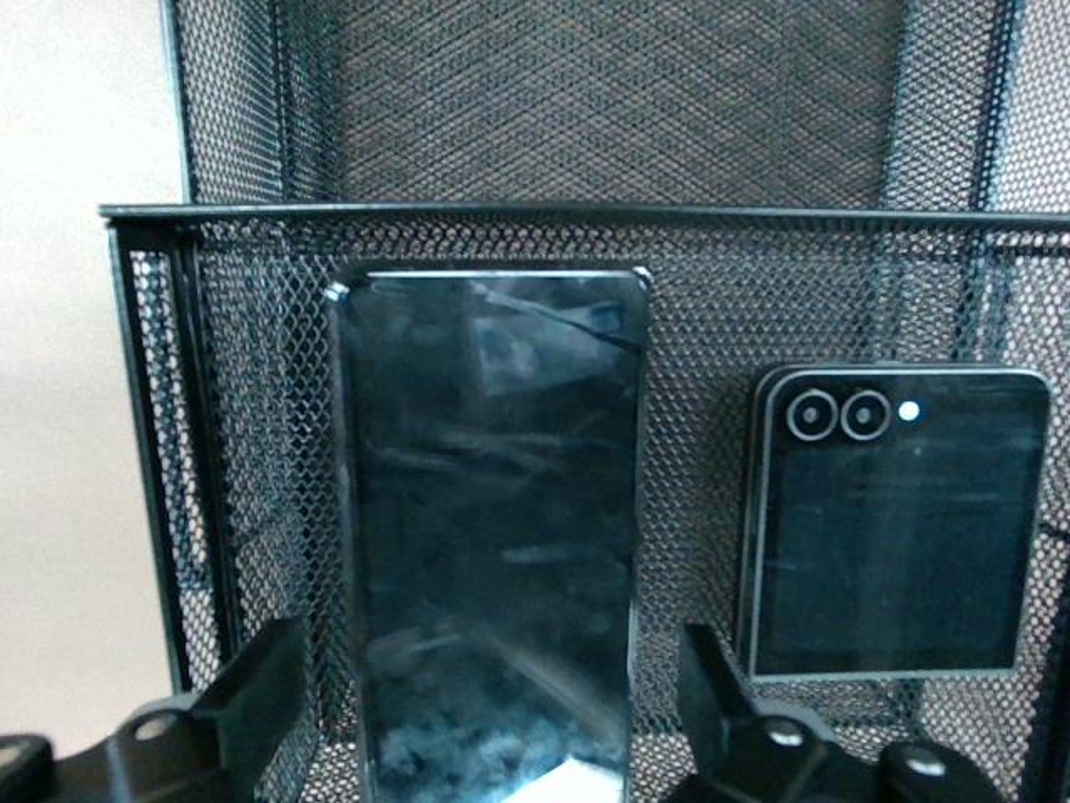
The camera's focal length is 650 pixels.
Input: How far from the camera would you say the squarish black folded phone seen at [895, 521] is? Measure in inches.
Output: 6.3
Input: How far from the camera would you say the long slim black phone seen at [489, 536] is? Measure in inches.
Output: 5.6
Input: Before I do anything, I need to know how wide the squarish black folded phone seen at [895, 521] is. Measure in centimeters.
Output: 7.4
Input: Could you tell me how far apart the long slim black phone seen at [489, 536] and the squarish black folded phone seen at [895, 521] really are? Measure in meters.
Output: 0.101
